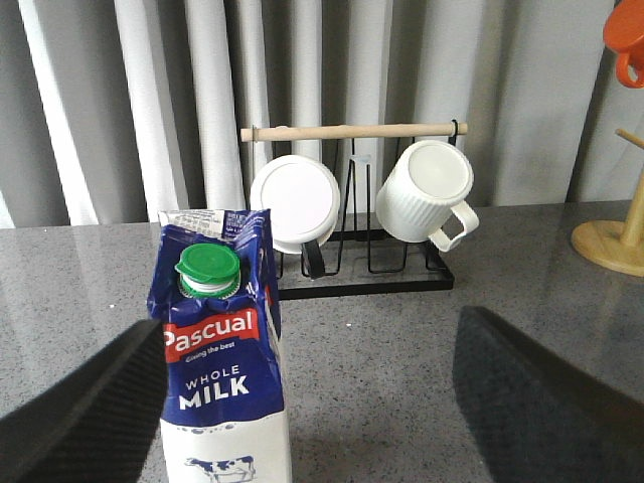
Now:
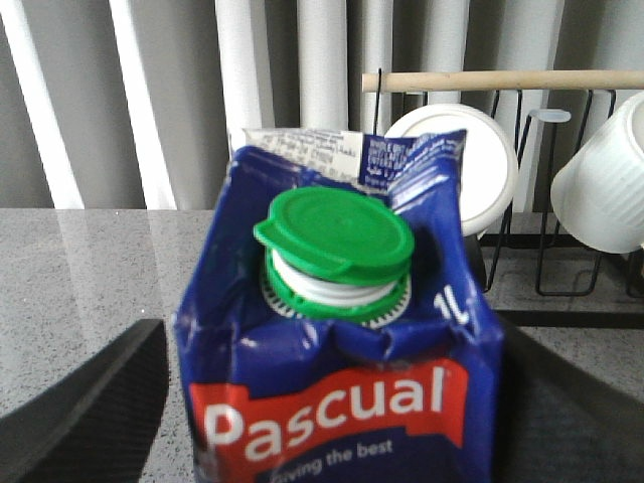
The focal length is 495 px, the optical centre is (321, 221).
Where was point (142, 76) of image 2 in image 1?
[63, 118]
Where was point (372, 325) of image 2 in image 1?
[223, 298]
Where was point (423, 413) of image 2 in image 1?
[245, 330]
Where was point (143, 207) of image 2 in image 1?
[68, 222]
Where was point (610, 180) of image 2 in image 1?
[400, 199]
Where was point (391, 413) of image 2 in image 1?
[233, 331]
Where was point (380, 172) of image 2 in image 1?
[232, 229]
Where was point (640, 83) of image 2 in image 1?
[422, 132]
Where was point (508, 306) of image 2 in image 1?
[352, 282]
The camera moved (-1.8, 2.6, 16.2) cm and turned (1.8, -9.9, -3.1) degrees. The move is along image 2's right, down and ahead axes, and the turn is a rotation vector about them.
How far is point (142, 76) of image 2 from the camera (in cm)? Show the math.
In image 1: (63, 118)
Lens distortion: small
Corrected for the turn = (63, 118) rotated by (-1.8, 9.9, 3.1) degrees = (170, 130)
Shift in y = 130 − 76 = 54 px
Pixels from centre = 130 − 221 = -91 px
Depth = (focal length × move down − pixels from centre × move ahead) / shift = (495 × 2.6 − (-91) × 16.2) / 54 = (1287 − (-1474.2)) / 54 = 2761.2 / 54 = 51.1 cm
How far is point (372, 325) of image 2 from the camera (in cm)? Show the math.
In image 1: (223, 298)
Lens distortion: small
Corrected for the turn = (223, 298) rotated by (-1.8, 9.9, 3.1) degrees = (305, 309)
Shift in x = 305 − 372 = -67 px
Pixels from centre = 305 − 321 = -16 px
Depth = (focal length × move right − pixels from centre × move ahead) / shift = (495 × (-1.8) − (-16) × 16.2) / (-67) = (-891 − (-259.2)) / (-67) = -631.8 / (-67) = 9.4 cm
